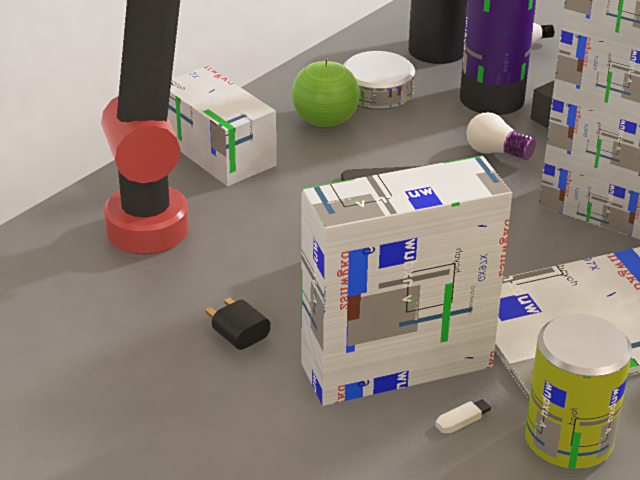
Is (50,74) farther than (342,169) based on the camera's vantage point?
Yes

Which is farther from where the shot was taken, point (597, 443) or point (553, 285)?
point (553, 285)

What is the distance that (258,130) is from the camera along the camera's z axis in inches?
56.28

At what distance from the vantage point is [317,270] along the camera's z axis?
1102 mm

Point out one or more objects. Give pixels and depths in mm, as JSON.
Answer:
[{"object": "plug", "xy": [239, 323], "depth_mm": 1221}, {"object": "bulb", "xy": [498, 137], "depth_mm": 1467}]

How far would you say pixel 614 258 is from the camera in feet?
4.363

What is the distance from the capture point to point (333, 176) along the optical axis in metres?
1.458

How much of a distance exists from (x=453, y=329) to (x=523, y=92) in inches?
19.09

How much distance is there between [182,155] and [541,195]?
1.283 feet

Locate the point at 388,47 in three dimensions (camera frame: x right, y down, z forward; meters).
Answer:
(0.085, -0.240, 1.694)

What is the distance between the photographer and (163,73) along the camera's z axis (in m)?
1.250

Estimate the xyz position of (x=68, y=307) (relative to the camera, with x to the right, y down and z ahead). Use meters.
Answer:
(-0.236, 0.063, 1.275)

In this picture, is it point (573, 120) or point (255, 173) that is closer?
point (573, 120)

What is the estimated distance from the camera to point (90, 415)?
45.59 inches

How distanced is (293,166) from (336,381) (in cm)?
37.6

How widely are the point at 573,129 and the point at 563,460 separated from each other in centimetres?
38.0

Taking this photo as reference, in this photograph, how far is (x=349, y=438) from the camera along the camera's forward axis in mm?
1139

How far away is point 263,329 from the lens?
123.3 centimetres
